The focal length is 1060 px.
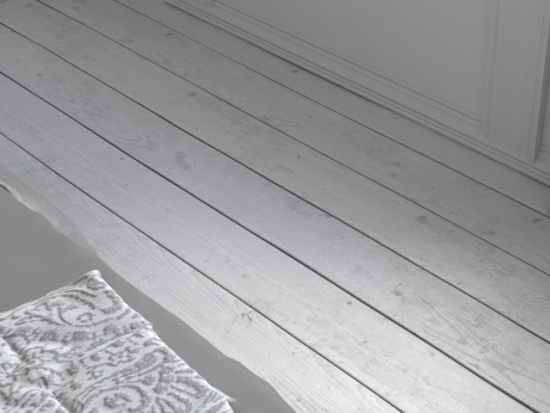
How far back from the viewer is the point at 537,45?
2357 millimetres

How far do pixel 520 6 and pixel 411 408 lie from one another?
0.99m

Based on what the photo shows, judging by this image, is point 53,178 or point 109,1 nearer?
point 53,178

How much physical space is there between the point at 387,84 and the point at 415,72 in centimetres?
11

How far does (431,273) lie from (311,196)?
396 mm

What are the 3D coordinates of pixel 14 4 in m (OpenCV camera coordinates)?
(-0.81, -0.63, 3.48)

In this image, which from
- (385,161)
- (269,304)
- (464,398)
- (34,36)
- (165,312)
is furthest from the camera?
(34,36)

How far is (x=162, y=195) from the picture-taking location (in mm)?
2512

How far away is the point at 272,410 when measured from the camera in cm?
115

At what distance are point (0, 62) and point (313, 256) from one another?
131 centimetres

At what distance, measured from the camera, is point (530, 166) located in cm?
251

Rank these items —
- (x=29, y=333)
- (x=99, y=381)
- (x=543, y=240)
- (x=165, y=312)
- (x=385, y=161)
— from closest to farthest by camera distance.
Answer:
1. (x=99, y=381)
2. (x=29, y=333)
3. (x=165, y=312)
4. (x=543, y=240)
5. (x=385, y=161)

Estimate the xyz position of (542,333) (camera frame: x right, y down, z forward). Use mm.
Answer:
(523, 247, 2026)

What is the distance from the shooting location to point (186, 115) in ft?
9.29

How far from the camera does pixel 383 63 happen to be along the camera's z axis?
111 inches

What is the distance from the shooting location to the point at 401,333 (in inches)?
80.6

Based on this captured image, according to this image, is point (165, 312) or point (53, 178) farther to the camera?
point (53, 178)

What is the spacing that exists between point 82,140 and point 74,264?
4.56 ft

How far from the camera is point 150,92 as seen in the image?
2.94 metres

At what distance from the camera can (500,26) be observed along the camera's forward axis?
2422mm

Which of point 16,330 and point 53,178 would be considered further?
point 53,178

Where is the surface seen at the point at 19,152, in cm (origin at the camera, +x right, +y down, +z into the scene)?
(-63, -13, 270)

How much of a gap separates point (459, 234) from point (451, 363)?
1.41 ft
